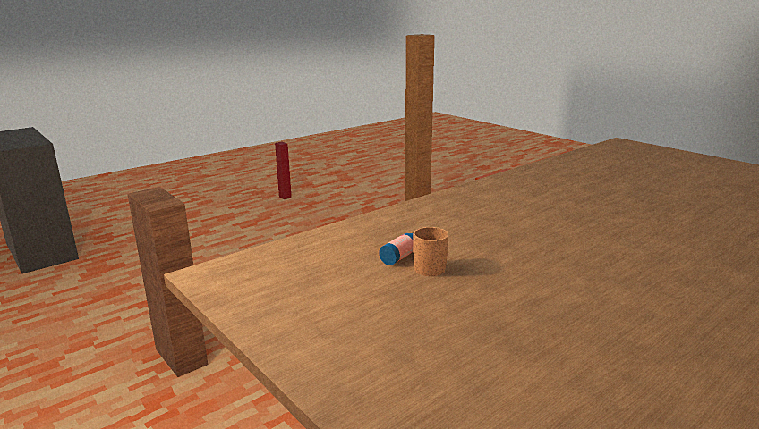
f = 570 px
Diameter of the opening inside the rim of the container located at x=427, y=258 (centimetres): 6.5 centimeters
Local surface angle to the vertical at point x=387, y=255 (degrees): 0 degrees
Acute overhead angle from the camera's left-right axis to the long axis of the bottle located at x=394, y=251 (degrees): 53 degrees
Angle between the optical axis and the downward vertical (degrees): 68 degrees
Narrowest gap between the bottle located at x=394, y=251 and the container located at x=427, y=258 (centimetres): 2.8 centimeters
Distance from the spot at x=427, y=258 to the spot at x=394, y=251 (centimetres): 8.0 centimeters
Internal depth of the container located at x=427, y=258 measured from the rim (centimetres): 7.8 centimeters
